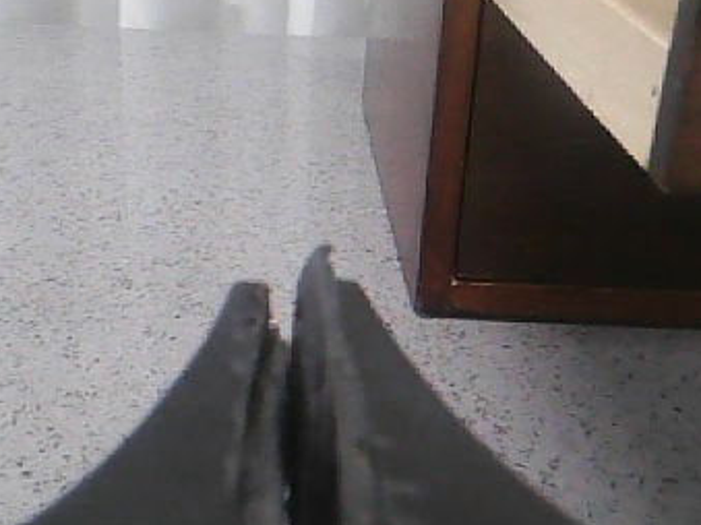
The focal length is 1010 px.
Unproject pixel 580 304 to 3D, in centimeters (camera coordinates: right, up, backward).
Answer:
(7.9, -1.4, -36.3)

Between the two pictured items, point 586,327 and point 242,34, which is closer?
point 586,327

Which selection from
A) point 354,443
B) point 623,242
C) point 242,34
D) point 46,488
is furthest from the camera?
point 242,34

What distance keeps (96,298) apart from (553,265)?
0.160m

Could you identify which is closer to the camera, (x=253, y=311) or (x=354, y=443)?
(x=354, y=443)

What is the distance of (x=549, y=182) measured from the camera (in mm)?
345

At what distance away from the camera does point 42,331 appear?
337 millimetres

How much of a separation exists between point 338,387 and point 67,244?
32.2 centimetres

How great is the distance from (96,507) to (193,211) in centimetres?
36.6

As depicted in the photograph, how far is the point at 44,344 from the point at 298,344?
22.5cm

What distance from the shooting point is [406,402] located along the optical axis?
0.310ft

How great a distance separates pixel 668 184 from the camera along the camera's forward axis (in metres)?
0.184

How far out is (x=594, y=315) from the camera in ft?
1.197

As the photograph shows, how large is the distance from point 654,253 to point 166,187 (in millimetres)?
215

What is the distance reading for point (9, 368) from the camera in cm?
31.5

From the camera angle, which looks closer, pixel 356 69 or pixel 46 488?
pixel 46 488

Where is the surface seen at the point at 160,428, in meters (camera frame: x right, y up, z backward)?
(-0.016, -0.014, -0.090)

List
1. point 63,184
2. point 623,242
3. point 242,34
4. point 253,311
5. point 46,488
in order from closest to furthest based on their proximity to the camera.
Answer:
point 253,311 < point 46,488 < point 623,242 < point 63,184 < point 242,34

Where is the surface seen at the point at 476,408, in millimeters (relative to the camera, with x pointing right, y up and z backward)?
(37, -43, -314)

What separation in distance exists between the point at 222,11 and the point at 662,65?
0.610 m

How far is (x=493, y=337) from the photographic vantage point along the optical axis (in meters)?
0.353

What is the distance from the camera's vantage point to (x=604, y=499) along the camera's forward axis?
0.925 feet

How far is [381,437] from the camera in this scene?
8.7cm
